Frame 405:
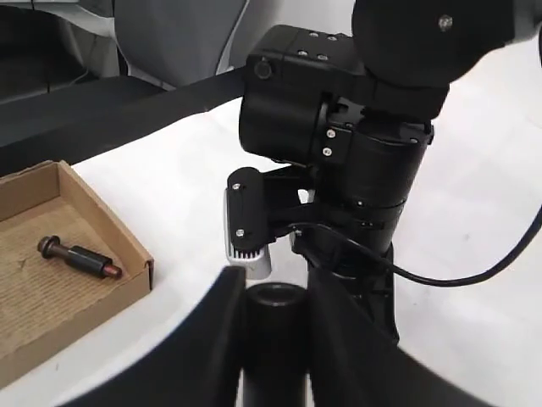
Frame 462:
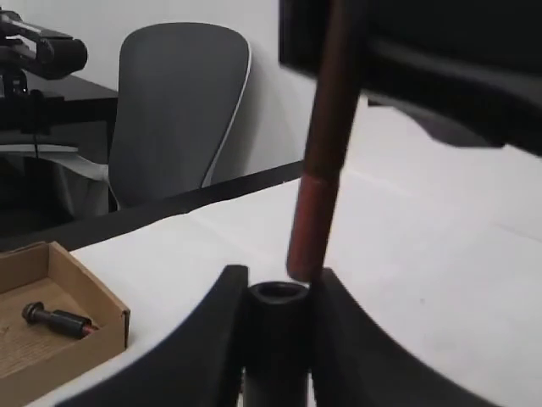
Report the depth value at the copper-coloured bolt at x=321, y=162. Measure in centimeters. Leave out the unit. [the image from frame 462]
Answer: 9.4
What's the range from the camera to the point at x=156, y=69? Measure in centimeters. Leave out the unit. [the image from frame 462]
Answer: 107.9
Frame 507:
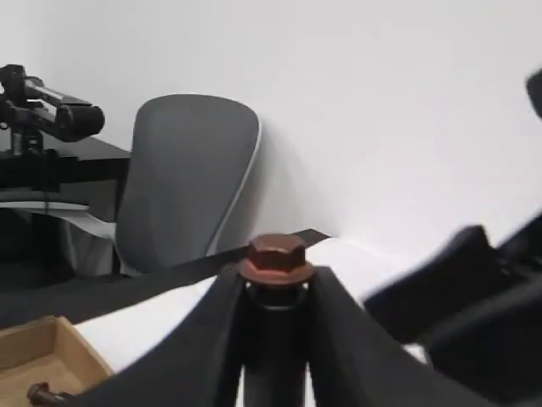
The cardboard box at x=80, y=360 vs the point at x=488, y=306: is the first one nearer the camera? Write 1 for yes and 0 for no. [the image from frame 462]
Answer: 1
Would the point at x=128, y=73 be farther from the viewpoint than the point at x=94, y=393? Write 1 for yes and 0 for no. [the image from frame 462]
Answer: 1
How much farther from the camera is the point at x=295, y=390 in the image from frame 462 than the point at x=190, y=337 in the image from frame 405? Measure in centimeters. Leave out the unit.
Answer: 2.5
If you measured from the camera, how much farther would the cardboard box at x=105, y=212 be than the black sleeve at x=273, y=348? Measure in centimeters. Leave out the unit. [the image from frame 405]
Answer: 24.9
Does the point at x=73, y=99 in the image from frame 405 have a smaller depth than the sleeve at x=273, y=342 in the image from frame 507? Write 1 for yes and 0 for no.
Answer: 0
